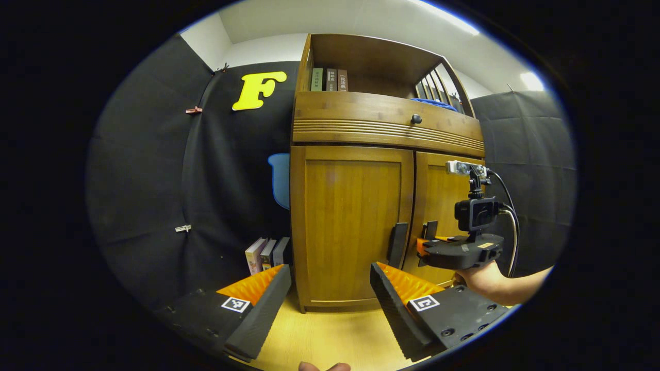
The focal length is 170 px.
Question: how far apart the dark upright handle at (397, 245) and the wooden shoe cabinet at (386, 131)
Tell me briefly.
Answer: Straight line: 0.294 metres.

Question: Give me the range from the camera to the dark upright handle at (397, 245). Tell me briefly.
Answer: Roughly 0.328 metres from the viewpoint.

Question: I want the one farther from the camera, the spot at pixel (232, 183) or the dark knob at (415, 119). Answer in a sentence.
Answer: The spot at pixel (232, 183) is deeper.

Question: What's the 3D distance the spot at pixel (454, 132) to the dark knob at (415, 119)? Tell me briefly.
Answer: Close to 0.143 metres.

Question: Is the spot at pixel (335, 313) or the spot at pixel (320, 176) the nearer one? Tell me briefly.
Answer: The spot at pixel (320, 176), I think.

Question: How far do you reckon the spot at pixel (390, 116) is from the spot at pixel (320, 176)? Tell me briefly.
Answer: roughly 0.233 metres

Question: Give me the depth of the wooden shoe cabinet at (386, 131). Answer in a sentence.
Answer: The camera is 0.340 metres from the wooden shoe cabinet at (386, 131).

